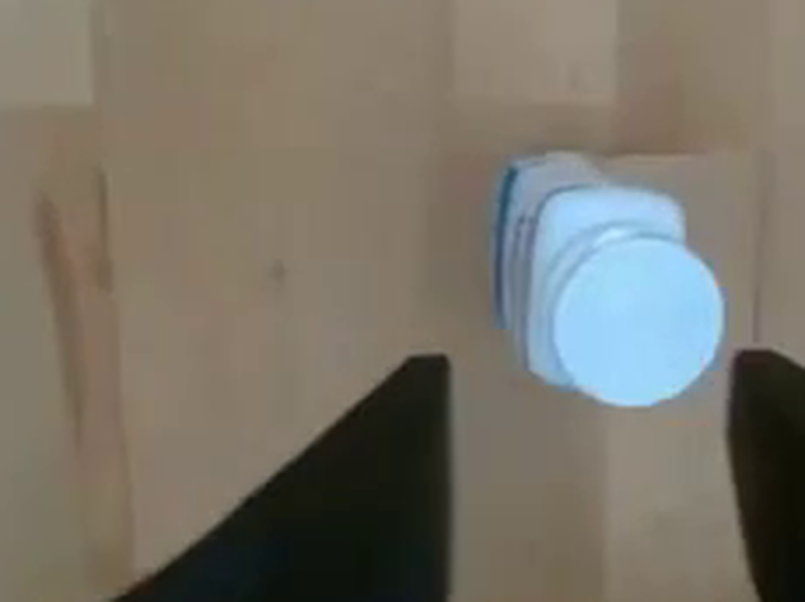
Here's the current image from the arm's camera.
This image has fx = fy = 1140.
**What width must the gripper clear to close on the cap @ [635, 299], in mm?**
It measures about 38 millimeters.

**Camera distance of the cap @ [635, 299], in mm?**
Roughly 247 millimeters from the viewpoint.

